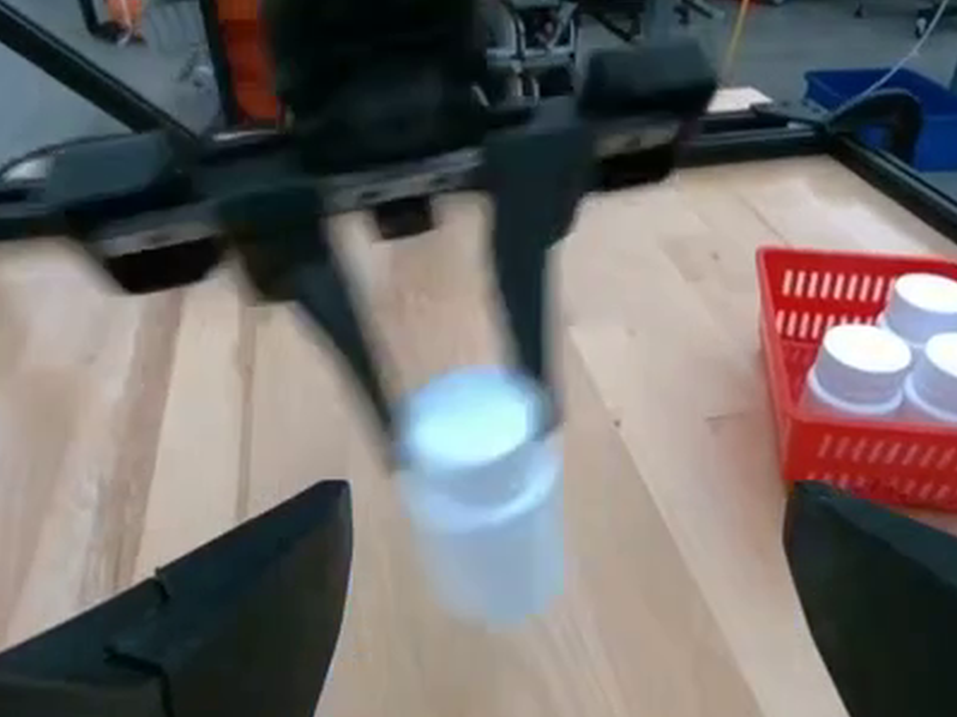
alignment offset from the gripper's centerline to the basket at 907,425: Right: 16.3 cm; down: 7.5 cm.
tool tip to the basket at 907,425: 26.7 cm.
